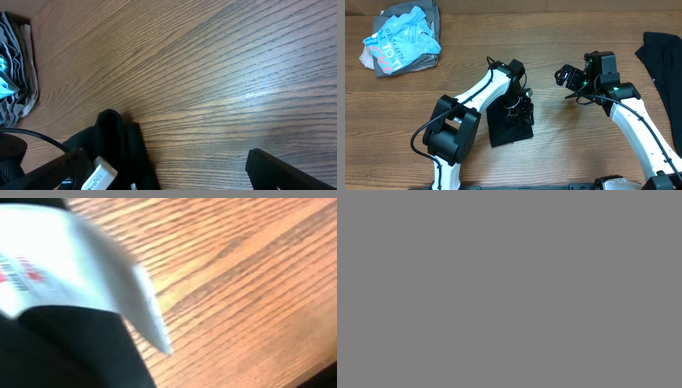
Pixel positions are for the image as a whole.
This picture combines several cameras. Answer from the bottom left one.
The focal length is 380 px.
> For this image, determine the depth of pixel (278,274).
~19.2 cm
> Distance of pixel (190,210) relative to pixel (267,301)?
~8.9 cm
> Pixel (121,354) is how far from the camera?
~15.1 cm
